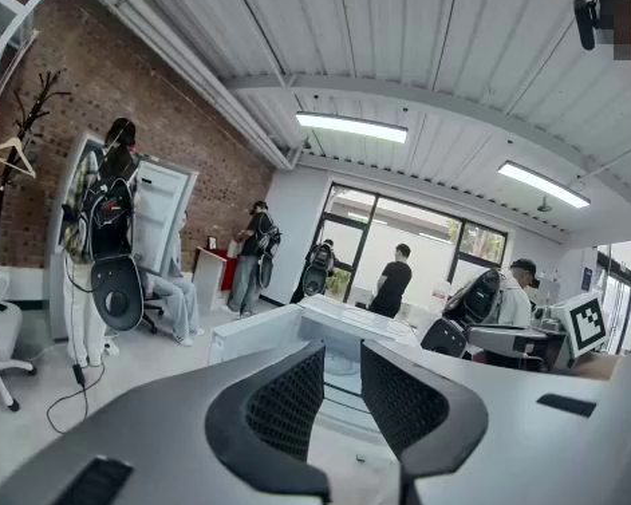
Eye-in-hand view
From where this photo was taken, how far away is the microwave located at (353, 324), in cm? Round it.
The microwave located at (353, 324) sits about 65 cm away.

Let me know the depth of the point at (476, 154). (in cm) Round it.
It's roughly 185 cm from the lens.

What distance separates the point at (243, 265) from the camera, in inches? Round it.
It's roughly 108 in from the lens.

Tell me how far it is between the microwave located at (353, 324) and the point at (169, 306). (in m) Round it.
~1.83 m

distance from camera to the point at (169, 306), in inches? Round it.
Around 67 in.

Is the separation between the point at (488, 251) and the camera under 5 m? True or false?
True.

